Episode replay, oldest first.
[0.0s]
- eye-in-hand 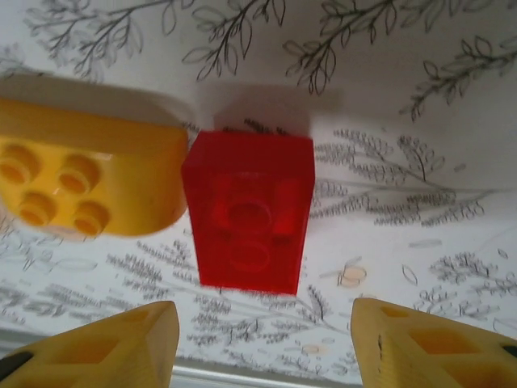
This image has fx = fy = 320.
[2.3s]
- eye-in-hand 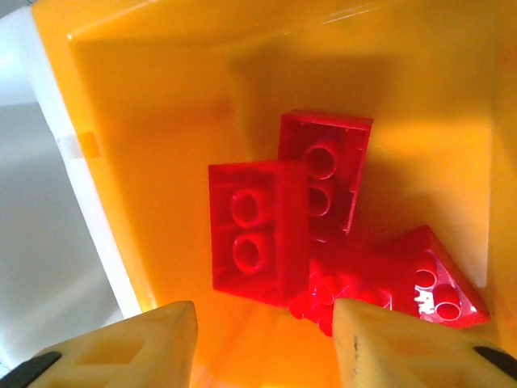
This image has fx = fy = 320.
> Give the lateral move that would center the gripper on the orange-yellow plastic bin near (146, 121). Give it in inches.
Left 1.4 inches.
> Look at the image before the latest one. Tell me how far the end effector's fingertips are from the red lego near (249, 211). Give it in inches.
Roughly 1.3 inches.
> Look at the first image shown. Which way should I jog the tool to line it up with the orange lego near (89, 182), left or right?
Left.
